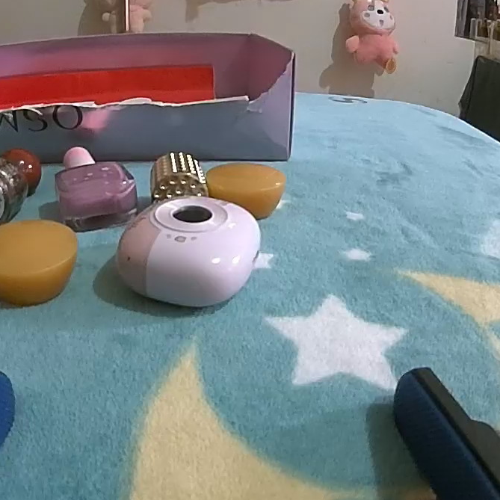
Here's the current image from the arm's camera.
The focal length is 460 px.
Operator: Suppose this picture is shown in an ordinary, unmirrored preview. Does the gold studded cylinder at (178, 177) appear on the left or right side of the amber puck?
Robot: right
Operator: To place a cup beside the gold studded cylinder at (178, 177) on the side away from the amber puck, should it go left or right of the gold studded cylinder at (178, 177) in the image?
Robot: right
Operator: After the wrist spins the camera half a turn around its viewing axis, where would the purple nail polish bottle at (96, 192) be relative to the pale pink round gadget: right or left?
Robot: right
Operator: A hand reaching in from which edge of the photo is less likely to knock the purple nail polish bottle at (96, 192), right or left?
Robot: right
